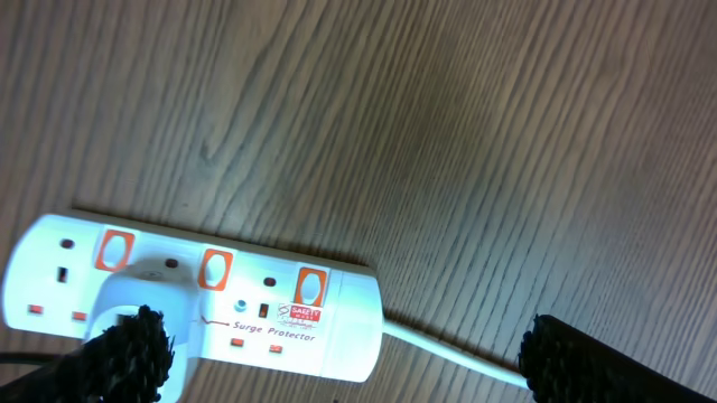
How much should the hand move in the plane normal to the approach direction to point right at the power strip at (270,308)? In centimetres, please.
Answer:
4.9 cm to the left; 7.1 cm down
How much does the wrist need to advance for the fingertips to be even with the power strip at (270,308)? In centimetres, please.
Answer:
9.0 cm
